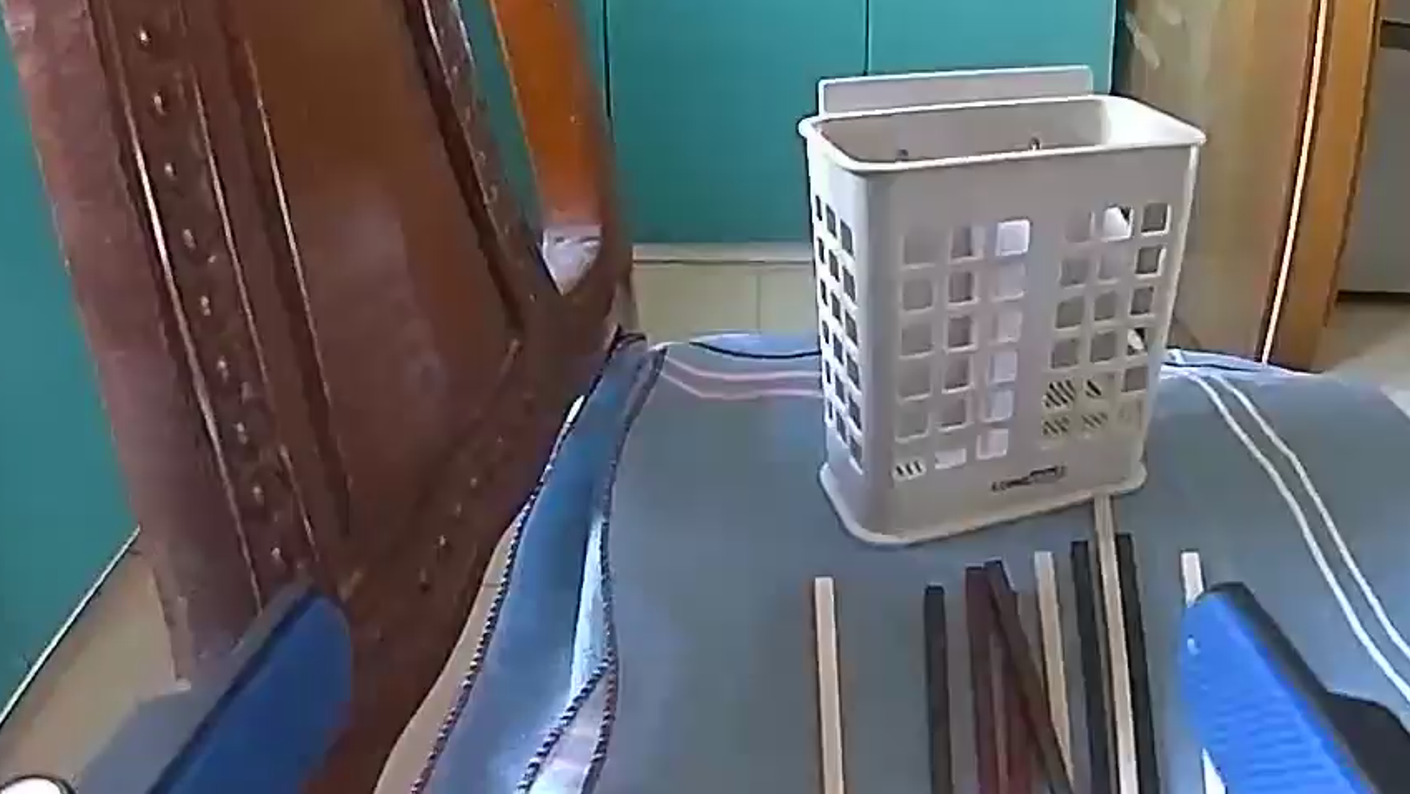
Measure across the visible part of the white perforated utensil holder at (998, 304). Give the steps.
Real size: about 18.6 cm
Edge pixels: (999, 70), (1018, 518)
Size in the image = sqrt((1018 - 999)^2 + (518 - 70)^2) = 448 px
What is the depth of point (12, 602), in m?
0.754
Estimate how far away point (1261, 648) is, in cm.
9.4
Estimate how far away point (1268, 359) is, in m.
1.153
